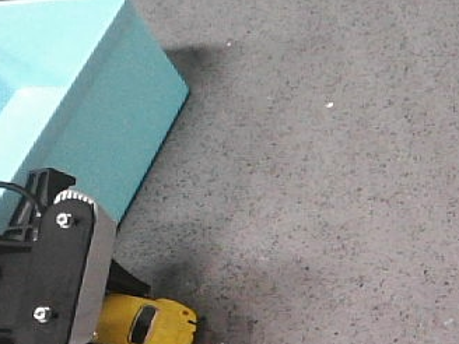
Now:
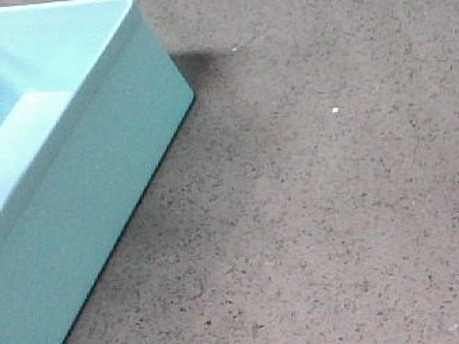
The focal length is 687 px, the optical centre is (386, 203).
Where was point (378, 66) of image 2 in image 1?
[373, 60]
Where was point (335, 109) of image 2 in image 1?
[330, 104]
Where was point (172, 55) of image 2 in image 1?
[167, 50]
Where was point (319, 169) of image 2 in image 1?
[314, 164]
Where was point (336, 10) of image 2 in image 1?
[331, 4]
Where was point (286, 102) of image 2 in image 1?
[281, 97]
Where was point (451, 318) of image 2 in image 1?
[446, 312]
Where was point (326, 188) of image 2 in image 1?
[321, 182]
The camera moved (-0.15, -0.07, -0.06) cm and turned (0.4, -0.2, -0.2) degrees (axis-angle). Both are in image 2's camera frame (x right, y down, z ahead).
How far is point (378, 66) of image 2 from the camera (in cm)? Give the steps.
In image 1: (373, 60)
Lens distortion: small
With the camera's turn undone = (373, 60) rotated by (-0.4, 0.2, 0.2) degrees = (376, 65)
Disparity in x = 376 − 378 = -2 px, too small to triangulate
Estimated depth ≈ 54.4 cm
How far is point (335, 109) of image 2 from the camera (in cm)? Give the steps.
In image 1: (330, 104)
Lens distortion: small
With the camera's turn undone = (330, 104) rotated by (-0.4, 0.2, 0.2) degrees = (333, 109)
Disparity in x = 333 − 335 = -2 px, too small to triangulate
Estimated depth ≈ 53.4 cm
